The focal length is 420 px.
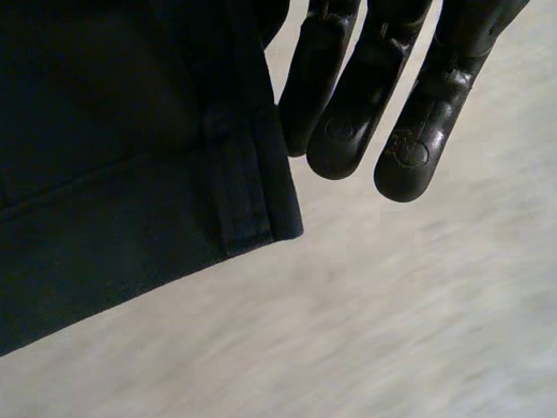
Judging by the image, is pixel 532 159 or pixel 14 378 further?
pixel 532 159

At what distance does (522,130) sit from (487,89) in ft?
0.34

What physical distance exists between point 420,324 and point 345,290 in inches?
5.66

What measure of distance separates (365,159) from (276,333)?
0.28m

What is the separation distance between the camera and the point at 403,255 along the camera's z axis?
65.3 cm

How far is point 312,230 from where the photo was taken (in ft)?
1.95

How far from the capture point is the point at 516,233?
753 mm

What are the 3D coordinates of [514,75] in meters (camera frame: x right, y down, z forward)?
(0.422, -0.238, 0.742)

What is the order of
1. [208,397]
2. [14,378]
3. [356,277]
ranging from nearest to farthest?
[14,378] → [208,397] → [356,277]

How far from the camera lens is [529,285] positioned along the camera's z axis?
0.75 metres

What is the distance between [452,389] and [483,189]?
13.01 inches

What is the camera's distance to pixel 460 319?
688 mm

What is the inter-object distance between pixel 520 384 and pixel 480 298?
0.17 m

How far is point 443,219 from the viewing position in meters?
0.69

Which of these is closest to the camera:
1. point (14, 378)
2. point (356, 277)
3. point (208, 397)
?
point (14, 378)

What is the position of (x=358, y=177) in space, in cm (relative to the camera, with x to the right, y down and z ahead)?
(11.9, -4.8, 63.2)

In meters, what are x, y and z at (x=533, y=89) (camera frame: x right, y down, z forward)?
(0.469, -0.219, 0.764)

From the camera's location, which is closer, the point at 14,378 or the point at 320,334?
the point at 14,378

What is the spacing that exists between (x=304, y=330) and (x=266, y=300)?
71 mm

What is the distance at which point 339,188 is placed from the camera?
2.028 ft

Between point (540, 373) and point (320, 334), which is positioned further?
point (540, 373)

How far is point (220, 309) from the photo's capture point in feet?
1.76

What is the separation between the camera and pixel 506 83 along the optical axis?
73.8 centimetres
